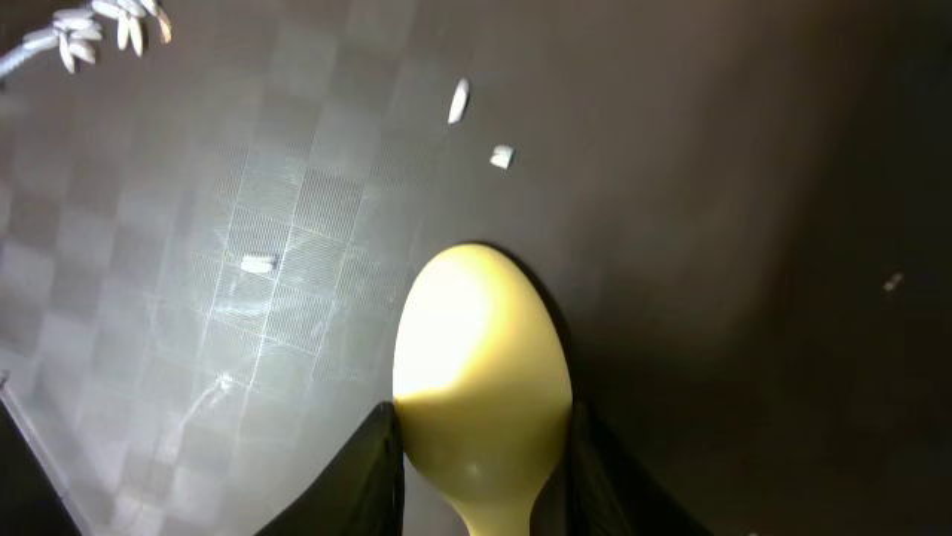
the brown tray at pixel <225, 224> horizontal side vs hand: Left.
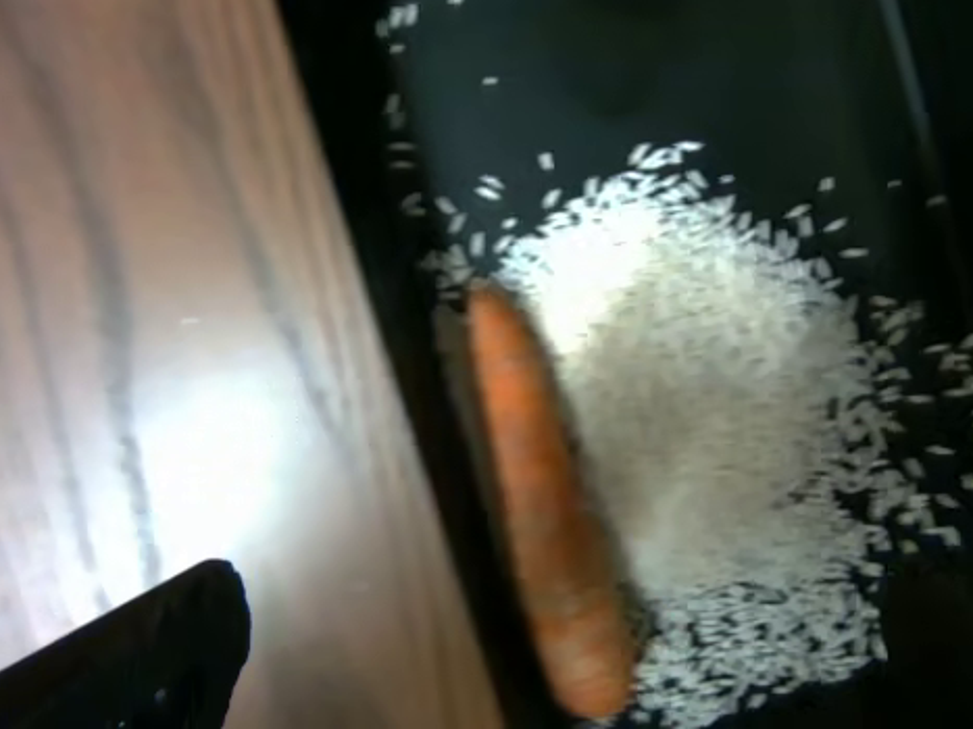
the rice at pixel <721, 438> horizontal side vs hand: Right.
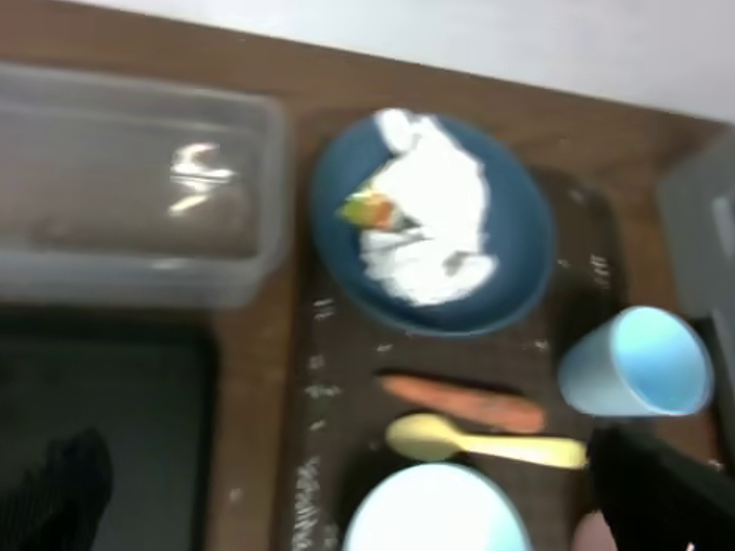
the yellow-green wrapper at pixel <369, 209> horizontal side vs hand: Right.
